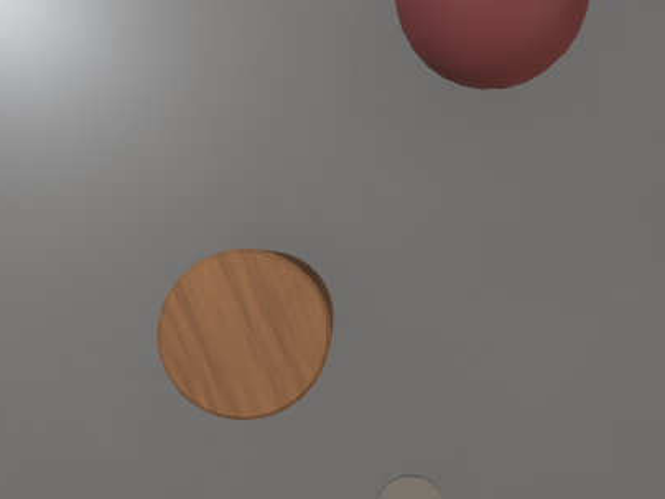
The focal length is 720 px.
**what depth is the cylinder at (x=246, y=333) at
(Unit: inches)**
7.1 inches.

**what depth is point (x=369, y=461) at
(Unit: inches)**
9.3 inches.

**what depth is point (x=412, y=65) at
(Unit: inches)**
9.4 inches.

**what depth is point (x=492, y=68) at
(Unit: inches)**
7.8 inches.

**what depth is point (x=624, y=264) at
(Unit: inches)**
9.3 inches.

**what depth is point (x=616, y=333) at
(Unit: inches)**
9.3 inches.

